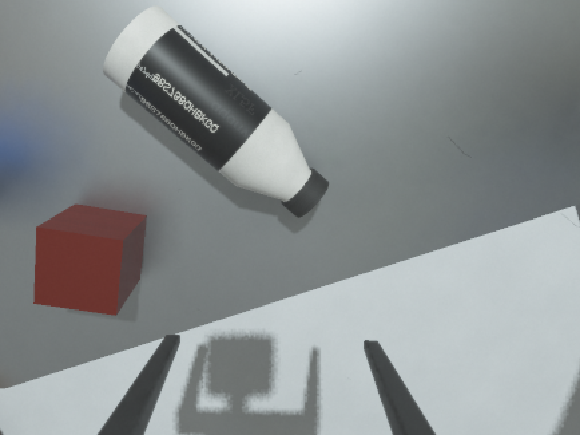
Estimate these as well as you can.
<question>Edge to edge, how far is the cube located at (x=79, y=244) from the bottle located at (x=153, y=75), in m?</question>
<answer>0.062</answer>
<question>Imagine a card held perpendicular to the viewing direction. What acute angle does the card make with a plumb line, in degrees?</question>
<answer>72</answer>
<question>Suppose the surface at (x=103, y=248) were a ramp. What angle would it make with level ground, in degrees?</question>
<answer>0</answer>
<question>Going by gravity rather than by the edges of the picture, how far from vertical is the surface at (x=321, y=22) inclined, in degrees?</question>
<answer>90</answer>
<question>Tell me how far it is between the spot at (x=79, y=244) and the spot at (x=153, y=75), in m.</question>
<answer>0.105</answer>
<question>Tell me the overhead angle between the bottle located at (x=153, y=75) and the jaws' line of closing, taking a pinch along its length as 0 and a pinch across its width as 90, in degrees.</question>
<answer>40</answer>
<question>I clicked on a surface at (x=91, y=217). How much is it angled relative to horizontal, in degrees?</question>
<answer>90</answer>
